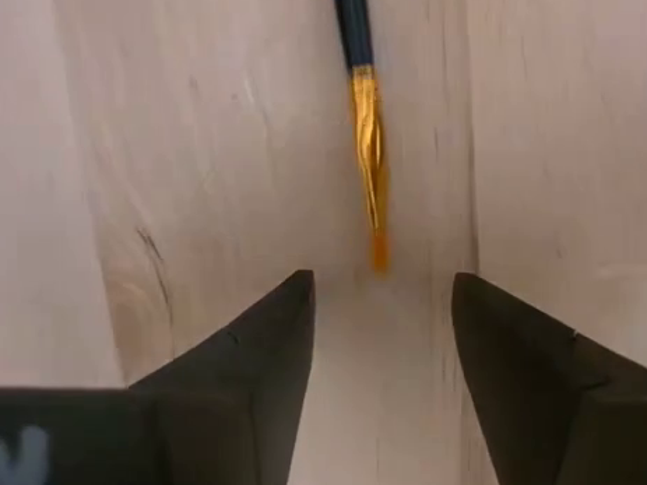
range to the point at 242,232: 112 millimetres
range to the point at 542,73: 104 millimetres
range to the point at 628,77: 103 millimetres
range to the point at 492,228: 110 millimetres
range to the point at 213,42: 106 millimetres
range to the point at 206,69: 107 millimetres
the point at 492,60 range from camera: 104 millimetres
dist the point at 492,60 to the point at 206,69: 67 millimetres
